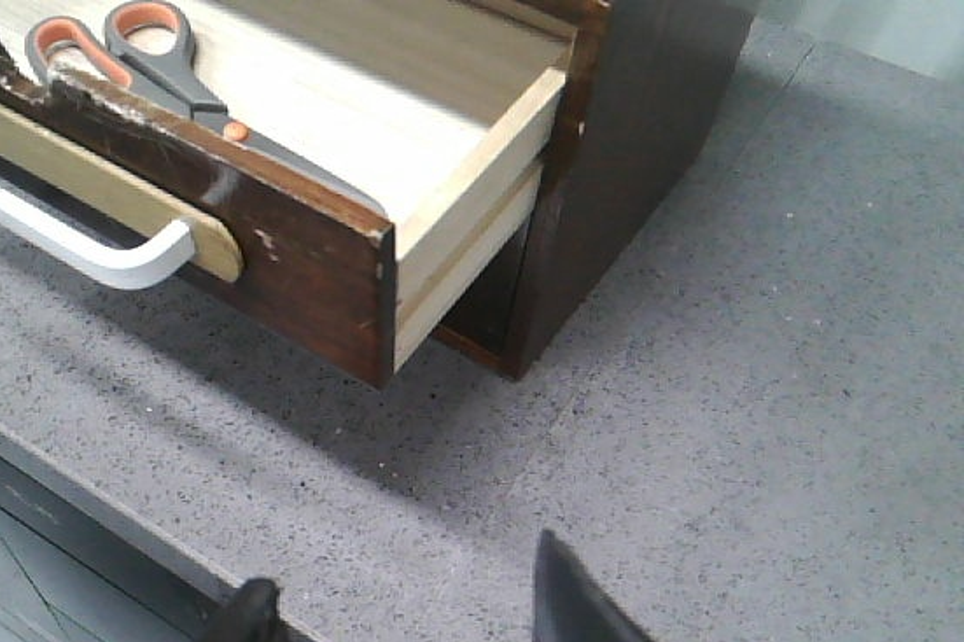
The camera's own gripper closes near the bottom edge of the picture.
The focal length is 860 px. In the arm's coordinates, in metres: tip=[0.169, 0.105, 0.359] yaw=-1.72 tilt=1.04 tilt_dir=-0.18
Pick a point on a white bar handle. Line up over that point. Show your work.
White bar handle: pixel (142, 266)
Where the gripper would land: below the picture
Gap right in the picture ≈ -0.085 m
Gap up in the picture ≈ 0.169 m
Picture right, in the arm's axes = (cos(yaw), sin(yaw)) = (cos(-1.72), sin(-1.72)) = (-0.149, -0.989)
Picture up, in the arm's axes = (-sin(yaw), cos(yaw)) = (0.989, -0.149)
Move = gap right × picture right + gap up × picture up = -0.085 × (-0.149, -0.989) + 0.169 × (0.989, -0.149) = (0.180, 0.059) m
Target = tip + move = (0.169, 0.105) + (0.180, 0.059) = (0.349, 0.164) m
Length of the move = √(0.180² + 0.059²) = 0.189 m
Lined up already (within 0.02 m)? 0.189 ≥ 0.02, so no
